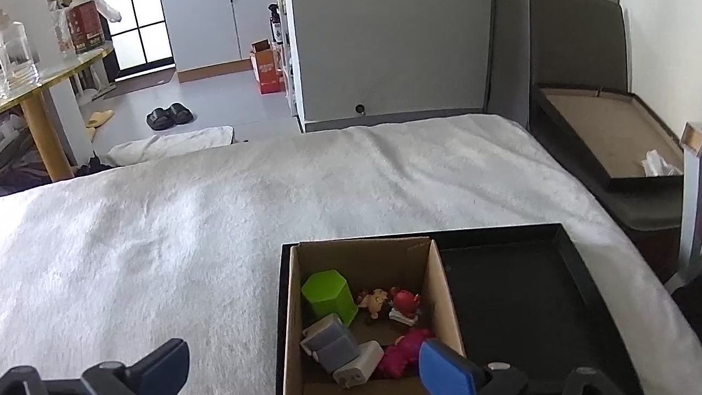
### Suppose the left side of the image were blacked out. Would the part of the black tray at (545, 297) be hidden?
No.

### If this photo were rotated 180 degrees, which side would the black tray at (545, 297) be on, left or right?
Left.

